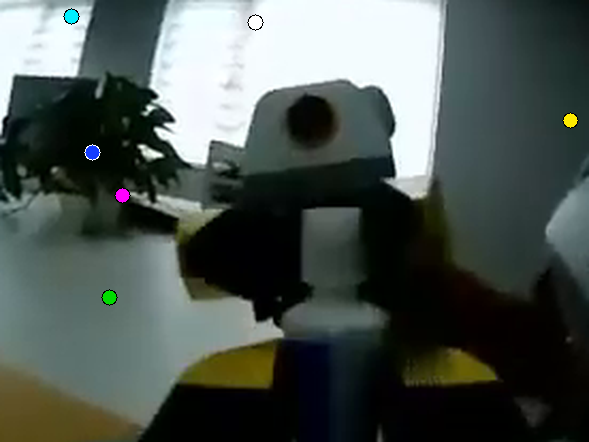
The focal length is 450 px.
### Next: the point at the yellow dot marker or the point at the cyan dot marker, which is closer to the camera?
point at the yellow dot marker

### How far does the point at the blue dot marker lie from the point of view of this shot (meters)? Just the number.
0.97

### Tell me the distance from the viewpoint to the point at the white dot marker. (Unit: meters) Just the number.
2.76

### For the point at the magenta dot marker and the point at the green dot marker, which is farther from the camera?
point at the magenta dot marker

